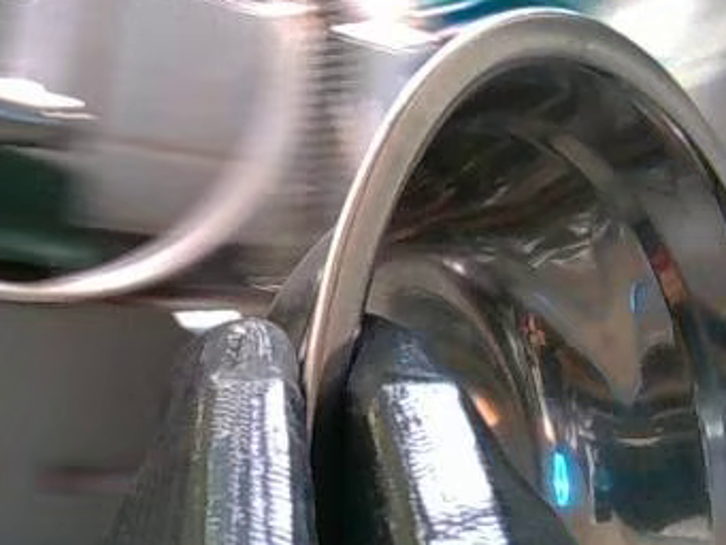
Give the 3D distance separating pixel (94, 322) and pixel (578, 367). (in mm) Leave out the unit.
251

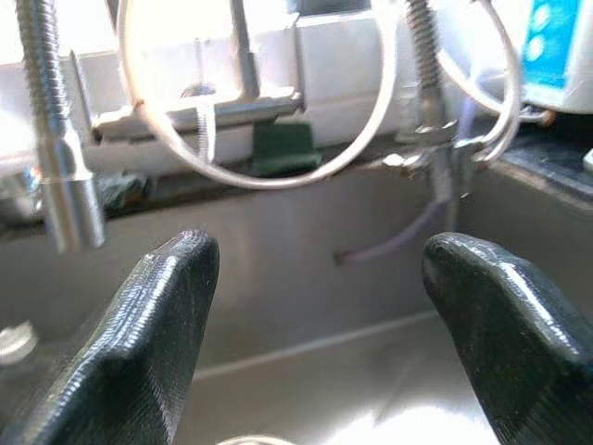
Give the 3D distance separating pixel (305, 104) and pixel (304, 189). (in mm) Leave out the unit.
80

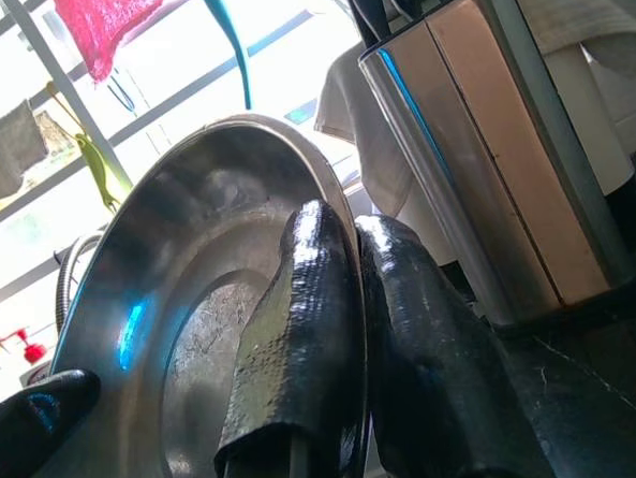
Give the 3D distance separating pixel (547, 202) and pixel (232, 29). (in mm) Leave out the unit.
409

